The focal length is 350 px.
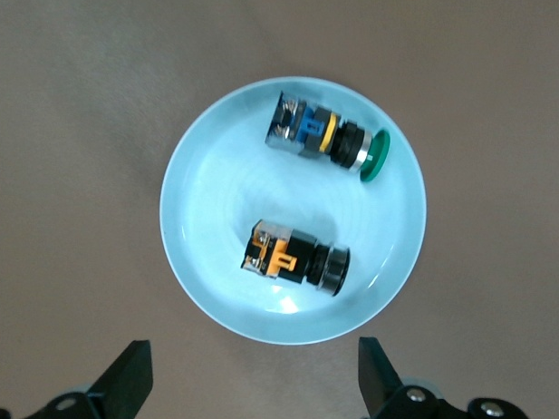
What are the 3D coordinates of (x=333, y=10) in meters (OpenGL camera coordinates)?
(0.039, 0.142, -0.250)

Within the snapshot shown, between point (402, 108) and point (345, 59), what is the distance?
5.5 cm

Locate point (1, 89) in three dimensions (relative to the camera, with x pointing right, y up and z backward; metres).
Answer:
(-0.191, 0.082, -0.240)

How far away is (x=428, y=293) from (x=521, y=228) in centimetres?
8.9

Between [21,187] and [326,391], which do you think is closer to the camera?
[21,187]

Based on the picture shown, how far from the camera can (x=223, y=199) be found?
0.254m

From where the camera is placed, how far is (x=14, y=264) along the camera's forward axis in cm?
25.0

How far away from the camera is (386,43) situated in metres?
0.254

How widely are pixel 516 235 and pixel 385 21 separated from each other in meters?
0.192

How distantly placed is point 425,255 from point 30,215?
29.3cm

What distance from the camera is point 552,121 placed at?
0.879 ft

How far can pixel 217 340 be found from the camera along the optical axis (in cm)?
26.5

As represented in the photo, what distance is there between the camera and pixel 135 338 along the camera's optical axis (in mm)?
260

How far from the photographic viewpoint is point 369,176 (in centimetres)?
23.3

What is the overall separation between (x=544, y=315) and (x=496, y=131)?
0.506 ft

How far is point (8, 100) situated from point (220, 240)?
175 millimetres

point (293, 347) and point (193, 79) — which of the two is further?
point (293, 347)

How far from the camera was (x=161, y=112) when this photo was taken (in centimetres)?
24.8

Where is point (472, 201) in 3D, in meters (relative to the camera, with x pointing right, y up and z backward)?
(0.149, 0.006, -0.269)

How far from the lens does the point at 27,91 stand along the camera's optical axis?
241mm
